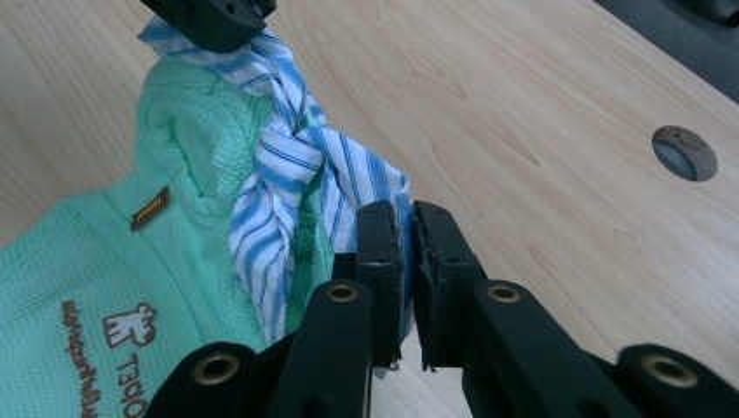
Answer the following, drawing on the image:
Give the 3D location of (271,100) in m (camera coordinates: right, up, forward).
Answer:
(-0.033, 0.037, 0.129)

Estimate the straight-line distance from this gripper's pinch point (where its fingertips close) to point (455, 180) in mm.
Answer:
144

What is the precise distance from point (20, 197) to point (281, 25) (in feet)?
0.665

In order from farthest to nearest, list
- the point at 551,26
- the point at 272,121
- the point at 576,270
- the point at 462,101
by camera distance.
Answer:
the point at 551,26
the point at 462,101
the point at 576,270
the point at 272,121

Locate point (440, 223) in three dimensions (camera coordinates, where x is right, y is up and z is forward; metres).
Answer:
(0.016, -0.003, 0.086)

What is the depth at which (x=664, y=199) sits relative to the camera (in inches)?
10.09

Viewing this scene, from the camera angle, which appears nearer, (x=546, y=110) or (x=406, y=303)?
(x=406, y=303)

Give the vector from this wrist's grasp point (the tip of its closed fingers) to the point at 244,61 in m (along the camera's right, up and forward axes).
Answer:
(-0.050, 0.055, 0.013)

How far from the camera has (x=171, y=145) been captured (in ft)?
0.496

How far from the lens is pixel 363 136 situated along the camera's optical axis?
254mm

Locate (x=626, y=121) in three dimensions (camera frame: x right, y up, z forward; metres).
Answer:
(0.195, 0.066, 0.284)

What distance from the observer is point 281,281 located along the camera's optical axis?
95 millimetres

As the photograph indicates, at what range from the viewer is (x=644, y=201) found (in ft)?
0.833

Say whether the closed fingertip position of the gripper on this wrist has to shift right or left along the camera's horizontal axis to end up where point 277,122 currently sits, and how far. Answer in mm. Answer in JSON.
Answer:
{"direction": "left", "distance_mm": 35}

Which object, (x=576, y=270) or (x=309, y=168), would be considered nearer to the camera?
(x=309, y=168)

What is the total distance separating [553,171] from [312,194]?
0.211 m

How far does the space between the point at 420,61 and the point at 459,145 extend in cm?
7.9

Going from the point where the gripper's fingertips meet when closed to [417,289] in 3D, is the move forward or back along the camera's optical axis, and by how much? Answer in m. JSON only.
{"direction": "back", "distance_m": 0.028}

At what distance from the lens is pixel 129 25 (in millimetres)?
275

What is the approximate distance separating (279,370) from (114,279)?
0.585 feet

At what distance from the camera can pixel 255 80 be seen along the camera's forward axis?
0.127 m

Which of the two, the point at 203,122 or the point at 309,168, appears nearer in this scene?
the point at 309,168

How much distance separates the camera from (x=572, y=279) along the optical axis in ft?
0.737

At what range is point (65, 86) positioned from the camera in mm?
247

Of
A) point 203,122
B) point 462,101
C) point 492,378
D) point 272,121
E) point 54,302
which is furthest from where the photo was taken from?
point 462,101

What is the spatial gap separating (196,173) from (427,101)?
17.7 centimetres

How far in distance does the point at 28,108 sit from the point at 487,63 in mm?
316
